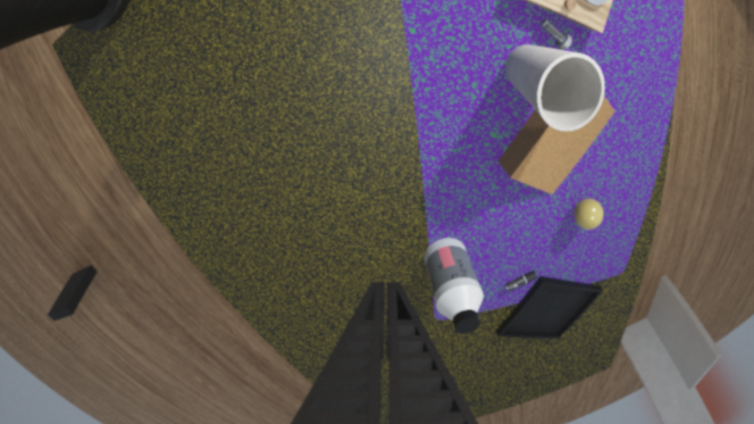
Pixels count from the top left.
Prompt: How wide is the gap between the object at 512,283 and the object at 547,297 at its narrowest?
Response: 1.5 cm

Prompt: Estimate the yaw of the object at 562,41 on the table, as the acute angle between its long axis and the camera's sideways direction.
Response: 31 degrees

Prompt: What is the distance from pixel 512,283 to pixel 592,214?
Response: 16.7 cm

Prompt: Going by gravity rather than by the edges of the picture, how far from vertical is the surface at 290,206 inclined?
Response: 90 degrees

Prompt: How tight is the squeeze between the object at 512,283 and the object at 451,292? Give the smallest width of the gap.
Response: 9.8 cm

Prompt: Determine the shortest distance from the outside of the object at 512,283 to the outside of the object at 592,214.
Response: 10.6 cm

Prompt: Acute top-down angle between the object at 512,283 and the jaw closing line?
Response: 28 degrees

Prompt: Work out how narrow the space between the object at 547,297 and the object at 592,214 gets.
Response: 11.9 cm

